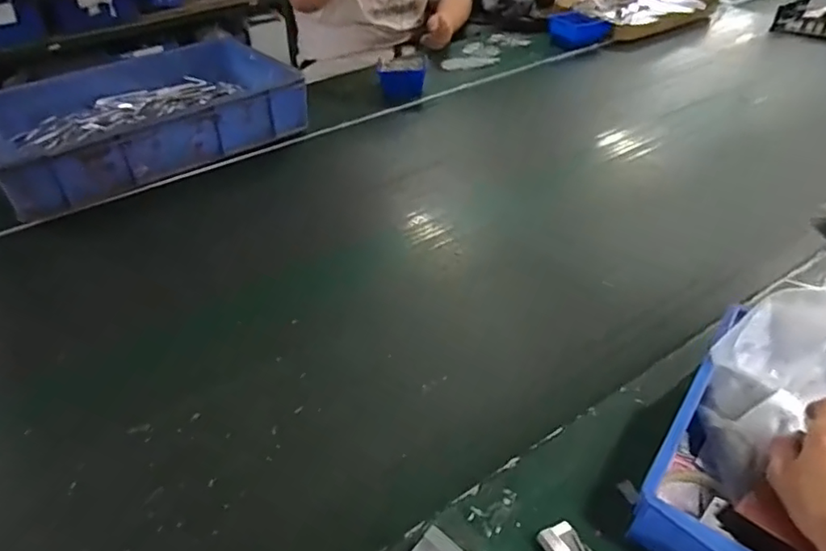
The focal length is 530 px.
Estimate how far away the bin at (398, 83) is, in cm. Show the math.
Endpoints: (401, 56), (401, 104)
Physical size ≈ 11.8 cm
Size in pixels = 104 - 56 = 48 px
Depth = focal length × physical size / size in pixels = 530 × 11.8 / 48 = 130.3 cm
